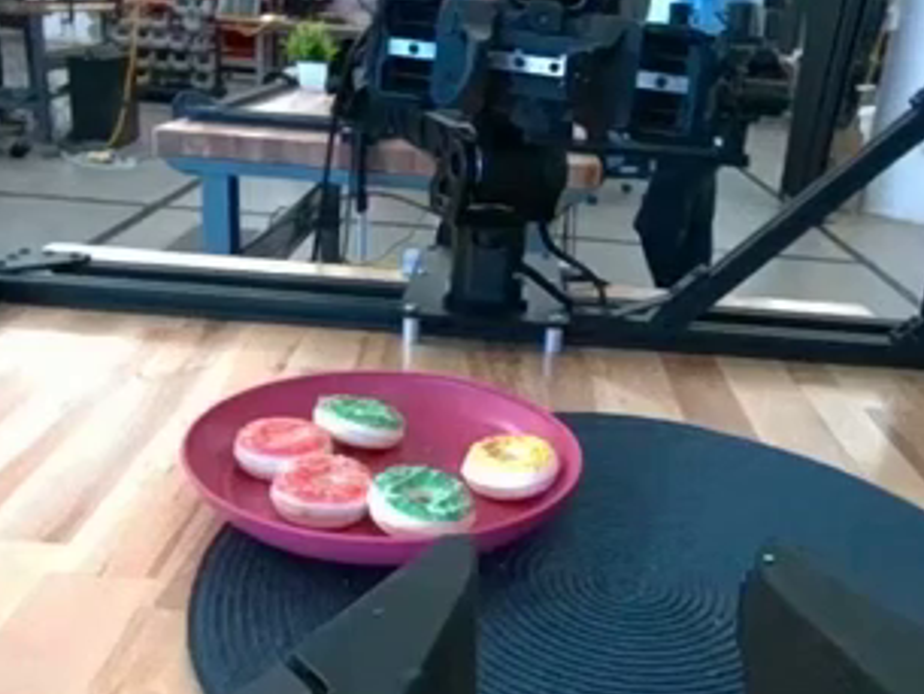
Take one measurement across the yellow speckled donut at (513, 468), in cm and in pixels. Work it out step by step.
True span ≈ 5.0 cm
Opposite edges: (462, 466), (558, 466)
Span in the image = 558 - 462 = 96 px
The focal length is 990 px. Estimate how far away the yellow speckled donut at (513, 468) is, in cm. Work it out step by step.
Depth = focal length · true span / span in the image = 990 · 5.0 / 96 = 51.6 cm
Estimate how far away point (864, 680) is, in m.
0.075
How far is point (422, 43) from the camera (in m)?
0.579
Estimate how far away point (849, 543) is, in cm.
51.1
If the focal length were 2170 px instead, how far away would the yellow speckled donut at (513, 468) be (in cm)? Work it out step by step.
Depth = focal length · true span / span in the image = 2170 · 5.0 / 96 = 113.0 cm
